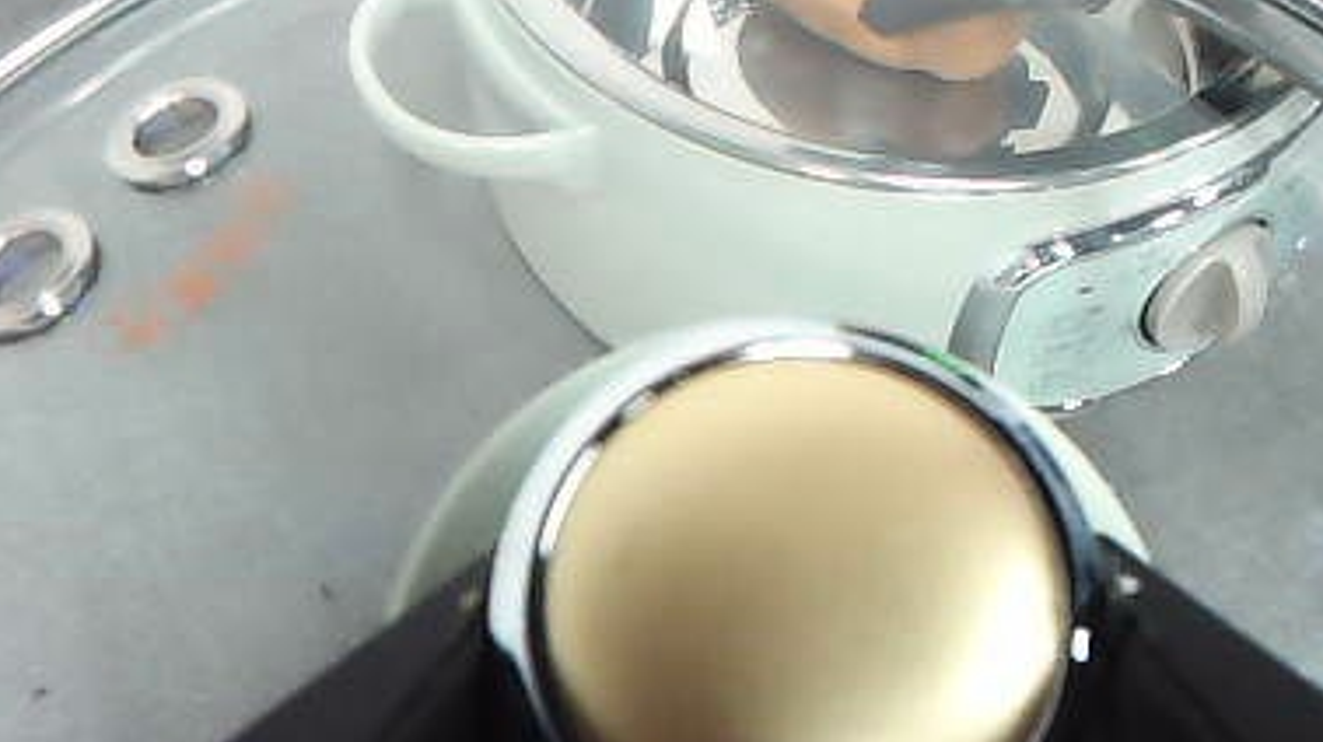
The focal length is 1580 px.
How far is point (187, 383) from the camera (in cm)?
45.7
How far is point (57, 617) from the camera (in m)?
0.418
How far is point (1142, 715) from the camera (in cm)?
10.6
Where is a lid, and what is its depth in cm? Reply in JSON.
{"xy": [78, 442], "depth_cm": 44.6}
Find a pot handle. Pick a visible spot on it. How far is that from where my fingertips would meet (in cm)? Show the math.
Where the fingertips would meet: at (798, 593), depth ≈ 13.3 cm
Pot handle: at (544, 155), depth ≈ 36.7 cm
Forward = object depth - fingertip depth = 36.7 - 13.3 = 23.4 cm
Right of the fingertips ≈ -5.9 cm
Down from the fingertips ≈ -5.4 cm
Distance = √(forward² + right² + down²) = √(23.4² + (-5.9)² + (-5.4)²) = 24.7 cm
